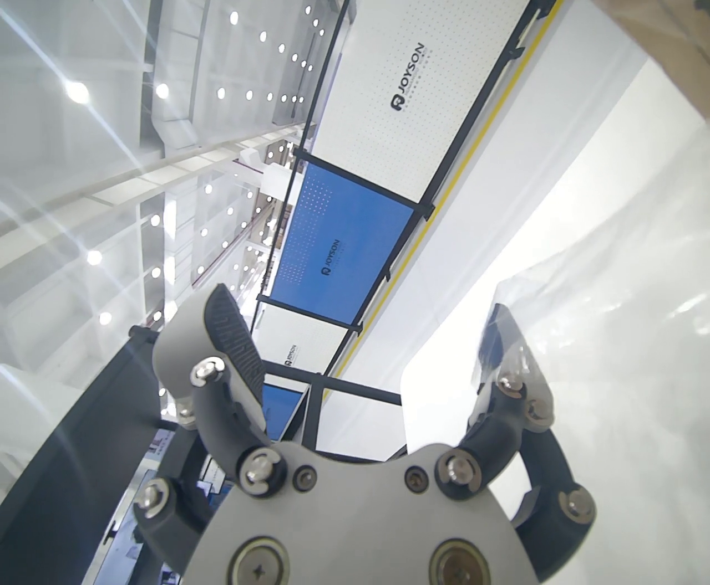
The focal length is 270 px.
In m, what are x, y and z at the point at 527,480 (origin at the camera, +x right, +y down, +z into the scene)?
(0.127, 0.145, 0.194)

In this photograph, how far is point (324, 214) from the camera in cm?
224.6

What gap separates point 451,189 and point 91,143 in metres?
4.215

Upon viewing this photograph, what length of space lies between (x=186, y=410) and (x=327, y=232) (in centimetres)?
234.0

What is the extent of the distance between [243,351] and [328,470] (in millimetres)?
56

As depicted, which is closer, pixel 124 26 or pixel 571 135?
pixel 571 135

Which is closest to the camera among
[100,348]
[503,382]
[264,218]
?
[503,382]

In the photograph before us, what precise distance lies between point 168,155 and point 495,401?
5.745 meters

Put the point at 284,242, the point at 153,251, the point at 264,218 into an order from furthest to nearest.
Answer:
1. the point at 264,218
2. the point at 153,251
3. the point at 284,242

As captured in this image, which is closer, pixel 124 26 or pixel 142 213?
pixel 124 26

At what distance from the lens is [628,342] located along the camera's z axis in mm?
159

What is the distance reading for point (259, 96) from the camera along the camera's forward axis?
196.97 inches

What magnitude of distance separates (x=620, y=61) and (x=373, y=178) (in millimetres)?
1525

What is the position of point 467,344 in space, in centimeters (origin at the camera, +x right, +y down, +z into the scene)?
(12.3, 6.0, 30.8)

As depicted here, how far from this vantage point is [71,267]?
317.3cm

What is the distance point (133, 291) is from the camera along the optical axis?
14.200 ft

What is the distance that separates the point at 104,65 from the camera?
259.8cm

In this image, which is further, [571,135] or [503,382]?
[571,135]

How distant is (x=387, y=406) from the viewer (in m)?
1.761

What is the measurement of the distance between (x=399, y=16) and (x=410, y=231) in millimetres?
1475

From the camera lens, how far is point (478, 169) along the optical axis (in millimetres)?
1726

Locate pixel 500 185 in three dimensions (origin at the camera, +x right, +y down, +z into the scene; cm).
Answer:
(77.0, -59.9, 146.2)

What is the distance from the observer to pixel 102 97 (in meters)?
2.781
